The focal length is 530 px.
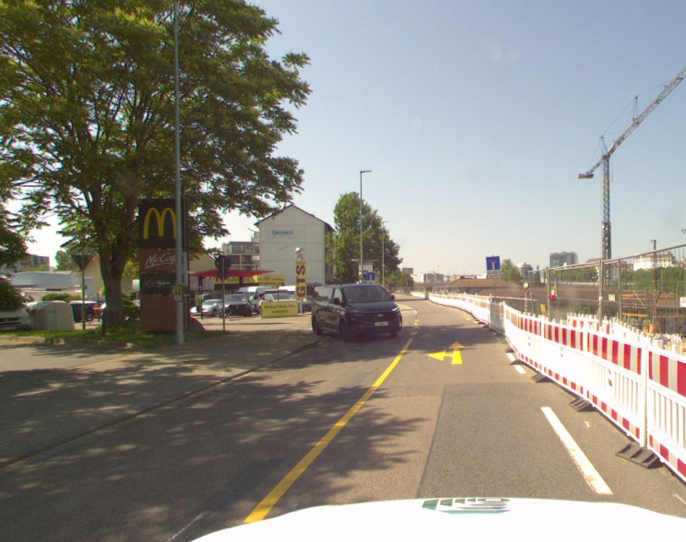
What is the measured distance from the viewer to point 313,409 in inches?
295

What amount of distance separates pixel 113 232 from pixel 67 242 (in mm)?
1406

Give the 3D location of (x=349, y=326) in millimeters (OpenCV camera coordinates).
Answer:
(373, 1873, 18313)

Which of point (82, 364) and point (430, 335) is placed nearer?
point (82, 364)

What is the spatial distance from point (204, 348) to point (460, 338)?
7.54 metres

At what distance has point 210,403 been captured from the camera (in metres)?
8.77

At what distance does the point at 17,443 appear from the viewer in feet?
22.1

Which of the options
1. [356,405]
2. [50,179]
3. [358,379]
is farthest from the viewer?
[50,179]

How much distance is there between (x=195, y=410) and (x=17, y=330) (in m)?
19.0

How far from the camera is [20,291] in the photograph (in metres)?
25.8

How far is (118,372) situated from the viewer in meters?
12.0

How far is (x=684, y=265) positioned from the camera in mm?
4423

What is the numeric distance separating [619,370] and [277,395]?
220 inches

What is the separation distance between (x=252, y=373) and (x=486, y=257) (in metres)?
13.6

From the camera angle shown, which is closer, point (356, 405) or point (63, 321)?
point (356, 405)

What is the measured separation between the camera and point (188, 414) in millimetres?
8007

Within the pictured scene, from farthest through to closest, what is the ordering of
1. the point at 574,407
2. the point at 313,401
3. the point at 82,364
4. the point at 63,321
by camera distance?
the point at 63,321 → the point at 82,364 → the point at 313,401 → the point at 574,407

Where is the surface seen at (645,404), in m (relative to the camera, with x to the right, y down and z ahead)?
(2.91, 1.27, 4.61)

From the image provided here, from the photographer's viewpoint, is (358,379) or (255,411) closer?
(255,411)

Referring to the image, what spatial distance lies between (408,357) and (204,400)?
533cm

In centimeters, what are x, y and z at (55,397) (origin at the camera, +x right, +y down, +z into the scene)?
(-429, 197, 943)

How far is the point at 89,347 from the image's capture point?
16918mm

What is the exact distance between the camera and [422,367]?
11.0 metres
